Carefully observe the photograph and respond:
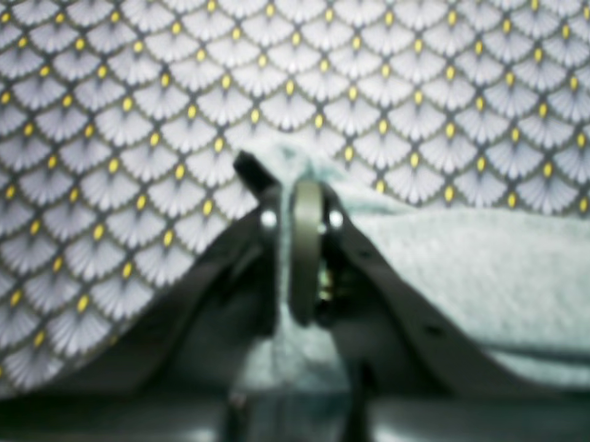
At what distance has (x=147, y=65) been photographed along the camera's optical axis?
0.669 feet

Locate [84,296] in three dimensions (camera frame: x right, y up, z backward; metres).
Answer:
(-0.114, -0.041, -0.179)

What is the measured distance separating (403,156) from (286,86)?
8.0cm

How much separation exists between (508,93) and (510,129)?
0.87 inches

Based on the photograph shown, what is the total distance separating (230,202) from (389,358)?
0.454 ft

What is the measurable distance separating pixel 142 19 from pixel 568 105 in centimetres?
26.2

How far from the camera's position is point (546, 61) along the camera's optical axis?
0.199 meters

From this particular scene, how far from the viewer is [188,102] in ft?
0.654

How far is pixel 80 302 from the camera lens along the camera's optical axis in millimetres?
178

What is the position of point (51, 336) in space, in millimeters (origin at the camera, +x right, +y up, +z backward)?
(-130, -61, -175)

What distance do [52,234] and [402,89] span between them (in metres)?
0.215

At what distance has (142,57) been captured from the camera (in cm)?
20.5

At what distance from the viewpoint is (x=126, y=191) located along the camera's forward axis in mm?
189

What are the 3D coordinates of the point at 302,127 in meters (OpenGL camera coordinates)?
(0.004, 0.053, -0.192)

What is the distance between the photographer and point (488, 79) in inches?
7.70

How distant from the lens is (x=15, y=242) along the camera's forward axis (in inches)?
7.23

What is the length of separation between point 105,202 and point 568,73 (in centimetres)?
28.0

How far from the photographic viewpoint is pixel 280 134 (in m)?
0.191
